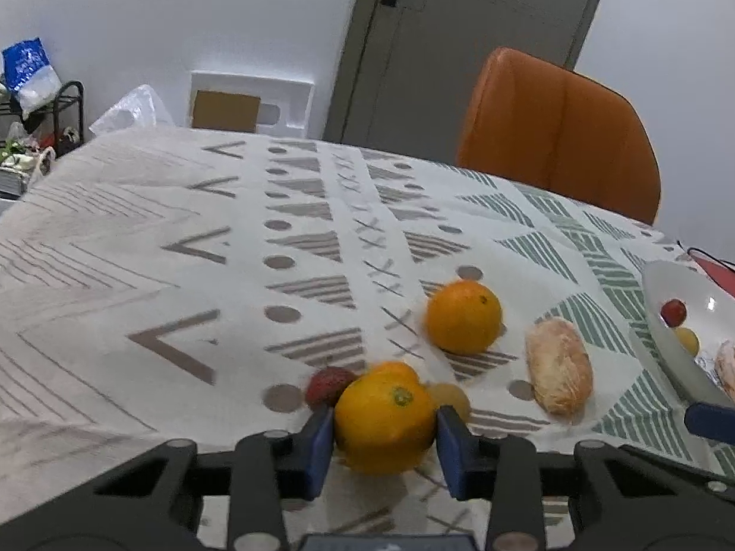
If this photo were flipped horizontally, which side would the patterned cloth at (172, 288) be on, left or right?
Right.
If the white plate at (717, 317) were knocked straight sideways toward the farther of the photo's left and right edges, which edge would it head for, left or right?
Left.
